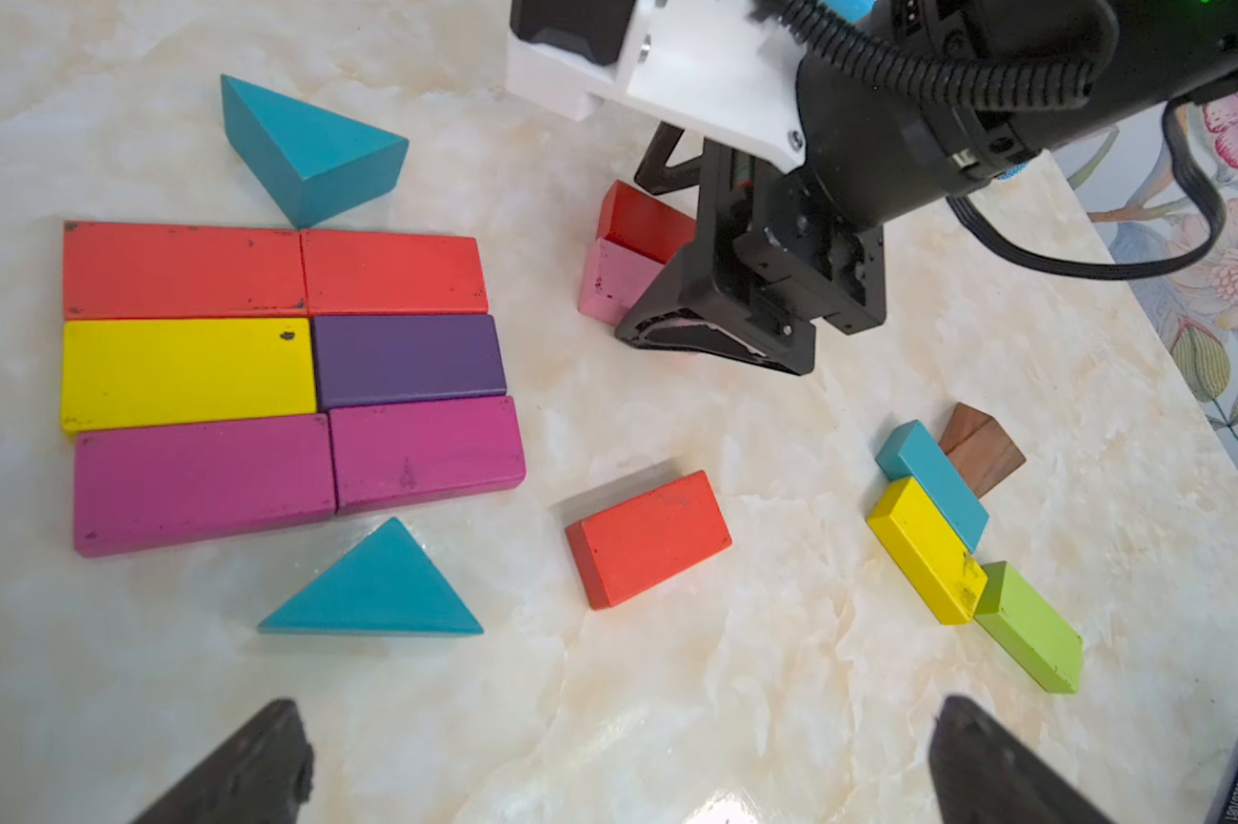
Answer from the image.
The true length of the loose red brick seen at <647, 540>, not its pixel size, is 6 cm.
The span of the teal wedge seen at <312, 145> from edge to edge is 3 cm.
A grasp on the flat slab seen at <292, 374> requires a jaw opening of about 3 cm.
